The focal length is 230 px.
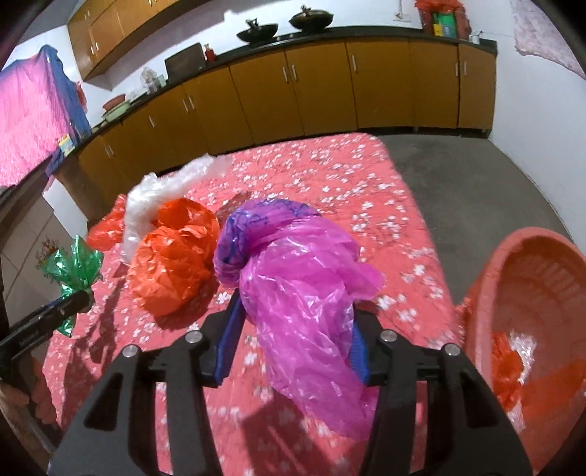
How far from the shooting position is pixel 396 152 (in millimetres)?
1207

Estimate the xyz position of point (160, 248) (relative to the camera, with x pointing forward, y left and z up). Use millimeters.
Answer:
(167, 111, -8)

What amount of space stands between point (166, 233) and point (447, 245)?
89.7cm

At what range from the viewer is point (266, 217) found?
11.7 centimetres

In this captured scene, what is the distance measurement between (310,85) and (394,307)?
145.9cm

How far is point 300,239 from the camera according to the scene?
106 millimetres

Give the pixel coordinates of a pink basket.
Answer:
[519, 293]

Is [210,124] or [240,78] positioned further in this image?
[210,124]

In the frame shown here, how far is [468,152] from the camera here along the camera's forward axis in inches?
42.54

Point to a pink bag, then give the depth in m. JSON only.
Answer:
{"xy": [303, 289], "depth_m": 0.093}

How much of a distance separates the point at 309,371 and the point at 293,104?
5.070 ft

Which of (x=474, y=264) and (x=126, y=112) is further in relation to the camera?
(x=126, y=112)

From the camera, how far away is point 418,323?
0.14m

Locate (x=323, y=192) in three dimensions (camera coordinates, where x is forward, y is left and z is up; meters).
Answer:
(0.263, -0.038, 0.056)

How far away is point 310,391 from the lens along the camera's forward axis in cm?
7.3

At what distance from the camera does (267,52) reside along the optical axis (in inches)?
40.66

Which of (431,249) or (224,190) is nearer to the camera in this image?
(431,249)

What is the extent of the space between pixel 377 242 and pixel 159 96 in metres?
1.86

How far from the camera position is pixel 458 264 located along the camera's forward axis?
659mm
